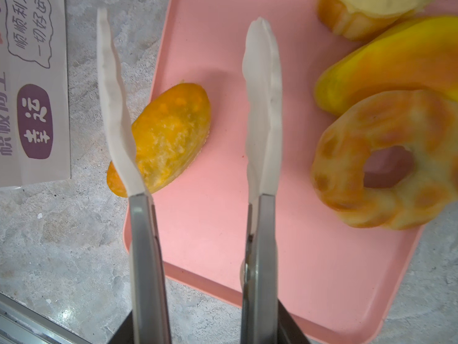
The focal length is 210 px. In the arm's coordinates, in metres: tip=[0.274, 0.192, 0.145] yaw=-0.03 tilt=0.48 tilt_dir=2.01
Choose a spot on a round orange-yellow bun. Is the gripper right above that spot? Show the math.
Round orange-yellow bun: pixel (416, 121)
Going straight down, the gripper lands at: (232, 228)
Offset right in the picture: about 0.125 m
Offset up in the picture: about 0.088 m
Picture right, in the arm's axes = (cos(yaw), sin(yaw)) = (cos(-0.03), sin(-0.03)) = (1.000, -0.030)
Picture up, in the arm's axes = (-sin(yaw), cos(yaw)) = (0.030, 1.000)
Move = offset right * picture right + offset up * picture up = 0.125 * (1.000, -0.030) + 0.088 * (0.030, 1.000) = (0.128, 0.084) m
New position = tip + move = (0.274, 0.192) + (0.128, 0.084) = (0.402, 0.276) m
Length of the move = sqrt(0.128^2 + 0.084^2) = 0.153 m
Lined up (within 0.02 m)? 0.153 >= 0.02, so no
